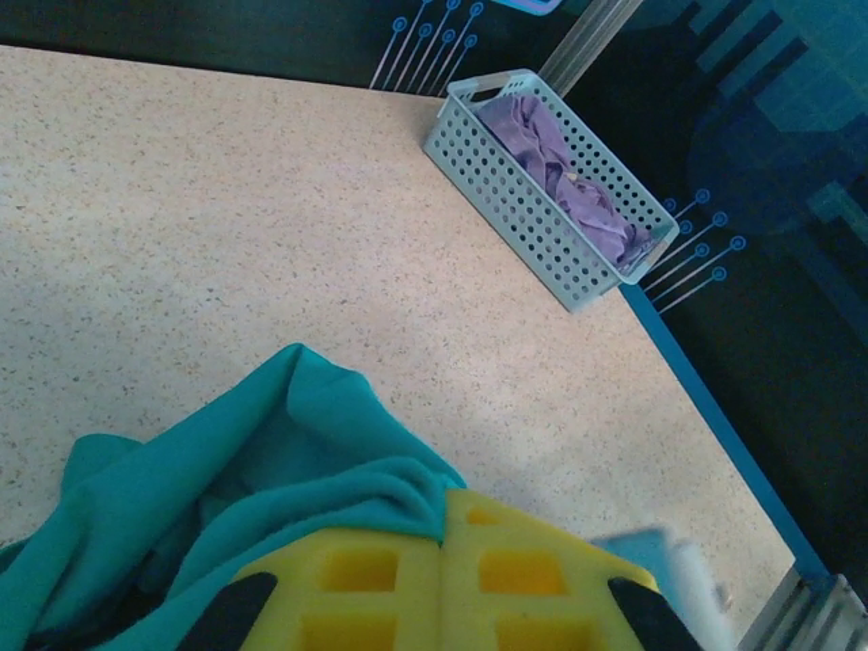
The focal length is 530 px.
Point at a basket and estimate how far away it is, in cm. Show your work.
Position in the image: (471, 156)
Opposite edges: (453, 83), (637, 282)
Span in the image = sqrt((637 - 453)^2 + (282 - 83)^2) = 271 px
True span: about 29.4 cm
Distance = focal length * true span / span in the image = 530 * 29.4 / 271 = 57.5 cm
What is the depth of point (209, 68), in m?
0.524
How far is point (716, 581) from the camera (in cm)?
49.8
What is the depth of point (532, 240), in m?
0.592
